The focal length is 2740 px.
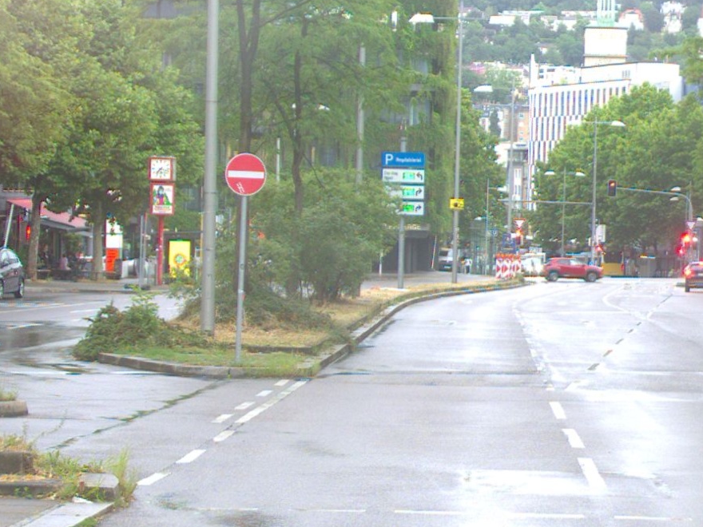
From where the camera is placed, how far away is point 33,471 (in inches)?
708

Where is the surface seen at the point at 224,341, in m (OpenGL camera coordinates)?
(-1.99, -1.22, -43.22)

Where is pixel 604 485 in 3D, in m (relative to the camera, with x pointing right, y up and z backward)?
(1.85, -1.62, -19.96)

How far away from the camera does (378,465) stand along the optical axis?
22.1m

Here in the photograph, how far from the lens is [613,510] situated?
721 inches

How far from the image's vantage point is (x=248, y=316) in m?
49.3

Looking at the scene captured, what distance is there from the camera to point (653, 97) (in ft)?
141

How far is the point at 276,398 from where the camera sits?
32.7 meters

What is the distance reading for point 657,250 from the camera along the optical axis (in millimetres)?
42817

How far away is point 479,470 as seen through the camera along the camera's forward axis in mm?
21328

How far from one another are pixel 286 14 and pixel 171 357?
64.4ft

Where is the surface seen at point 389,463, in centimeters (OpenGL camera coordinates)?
(31, -161, -2218)

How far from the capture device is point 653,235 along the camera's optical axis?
140 ft
